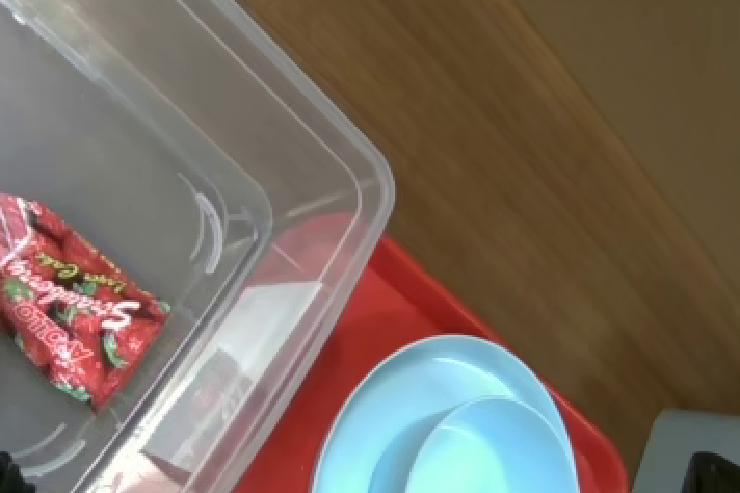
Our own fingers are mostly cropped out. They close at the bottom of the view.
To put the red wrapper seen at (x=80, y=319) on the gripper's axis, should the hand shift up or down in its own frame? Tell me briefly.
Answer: Move the gripper down.
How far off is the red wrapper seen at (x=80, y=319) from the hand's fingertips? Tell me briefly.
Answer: 0.21 m in a straight line.
